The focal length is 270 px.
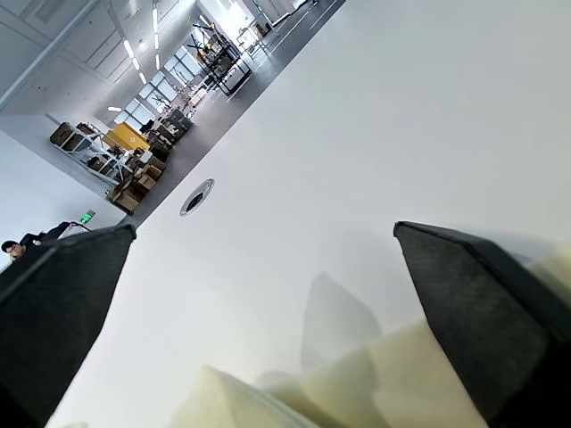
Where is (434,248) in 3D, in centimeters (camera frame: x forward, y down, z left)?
(7.4, 0.6, -4.1)

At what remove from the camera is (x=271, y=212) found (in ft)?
0.72

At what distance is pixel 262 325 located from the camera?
5.65 inches

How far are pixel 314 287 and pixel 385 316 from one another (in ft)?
0.14

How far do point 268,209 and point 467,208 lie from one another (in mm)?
150

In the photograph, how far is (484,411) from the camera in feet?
0.20

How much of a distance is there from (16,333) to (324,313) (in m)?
0.10

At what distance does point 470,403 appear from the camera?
0.222ft

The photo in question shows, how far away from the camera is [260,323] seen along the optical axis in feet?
0.48

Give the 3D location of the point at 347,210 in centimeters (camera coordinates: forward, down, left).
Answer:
(15.7, -0.9, -3.6)

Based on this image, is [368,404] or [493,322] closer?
[493,322]

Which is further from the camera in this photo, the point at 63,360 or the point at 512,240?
the point at 512,240

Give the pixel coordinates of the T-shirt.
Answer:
[356,374]

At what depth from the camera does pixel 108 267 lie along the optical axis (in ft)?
0.27

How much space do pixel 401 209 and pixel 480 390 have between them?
8.3cm

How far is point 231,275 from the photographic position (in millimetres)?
201

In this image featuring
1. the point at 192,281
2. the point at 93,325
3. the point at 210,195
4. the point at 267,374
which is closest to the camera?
the point at 93,325

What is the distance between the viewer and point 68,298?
65mm
